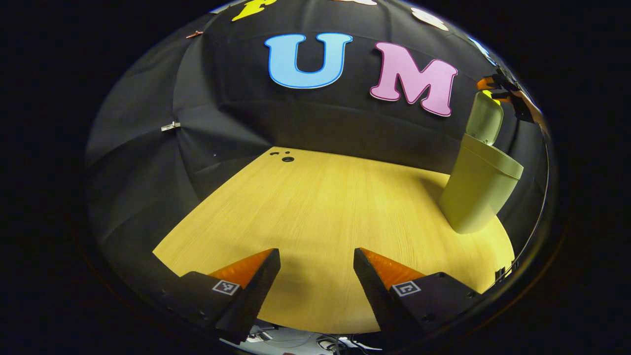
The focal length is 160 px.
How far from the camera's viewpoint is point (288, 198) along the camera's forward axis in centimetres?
45.1

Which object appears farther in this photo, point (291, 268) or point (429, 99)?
point (429, 99)

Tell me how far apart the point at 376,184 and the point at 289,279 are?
1.520 ft

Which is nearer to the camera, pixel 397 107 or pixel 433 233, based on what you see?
pixel 433 233

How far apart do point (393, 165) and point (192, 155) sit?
988 millimetres

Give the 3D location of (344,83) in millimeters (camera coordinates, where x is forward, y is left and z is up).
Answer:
(481, -111, 424)

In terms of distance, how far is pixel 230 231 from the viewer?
31.7cm

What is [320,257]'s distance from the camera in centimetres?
28.4

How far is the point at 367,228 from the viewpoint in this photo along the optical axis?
0.364 m

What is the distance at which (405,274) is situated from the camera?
0.088 meters

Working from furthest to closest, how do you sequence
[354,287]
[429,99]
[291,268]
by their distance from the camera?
[429,99]
[291,268]
[354,287]

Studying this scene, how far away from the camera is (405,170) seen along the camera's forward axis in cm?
69.1

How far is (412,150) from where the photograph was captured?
609 millimetres

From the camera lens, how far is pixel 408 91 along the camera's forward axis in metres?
0.434

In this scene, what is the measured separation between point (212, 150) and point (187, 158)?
13.8cm

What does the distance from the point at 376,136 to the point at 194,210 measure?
73.7 cm

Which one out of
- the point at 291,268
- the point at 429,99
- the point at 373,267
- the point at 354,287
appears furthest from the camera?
the point at 429,99

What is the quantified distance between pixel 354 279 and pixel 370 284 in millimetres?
186

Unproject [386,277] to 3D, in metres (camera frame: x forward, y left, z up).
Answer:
(0.090, -0.053, -0.081)

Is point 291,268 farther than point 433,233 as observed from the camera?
No

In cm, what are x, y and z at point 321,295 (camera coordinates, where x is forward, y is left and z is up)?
(20.7, -1.0, -22.1)

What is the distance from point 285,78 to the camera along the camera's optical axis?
48.1cm

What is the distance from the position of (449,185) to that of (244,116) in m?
0.894
